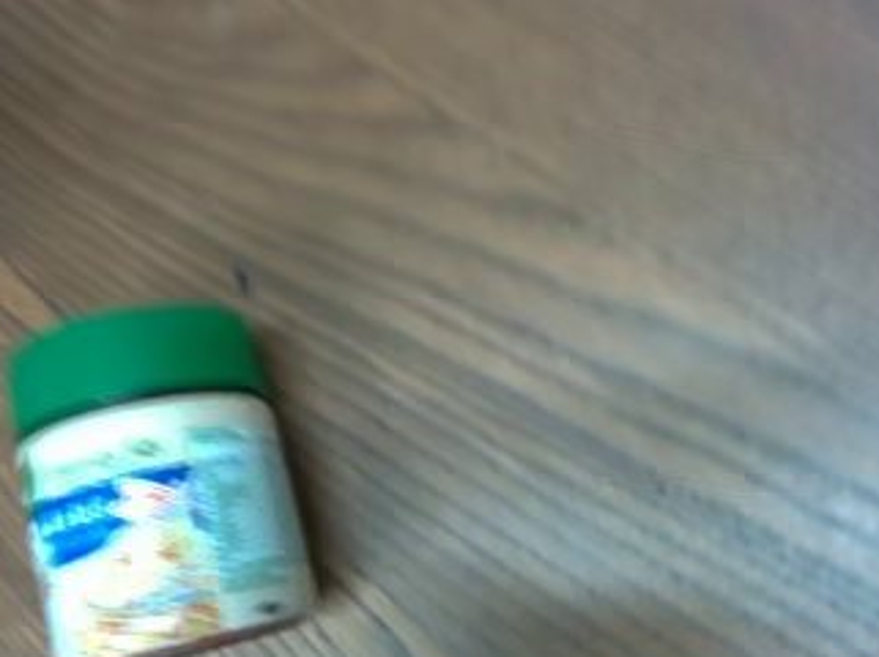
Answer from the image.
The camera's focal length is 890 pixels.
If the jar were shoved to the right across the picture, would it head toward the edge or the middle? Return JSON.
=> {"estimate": "the middle"}
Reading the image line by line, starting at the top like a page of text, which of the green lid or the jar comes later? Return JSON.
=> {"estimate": "the jar"}
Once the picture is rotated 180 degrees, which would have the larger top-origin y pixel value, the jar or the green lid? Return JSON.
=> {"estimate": "the green lid"}
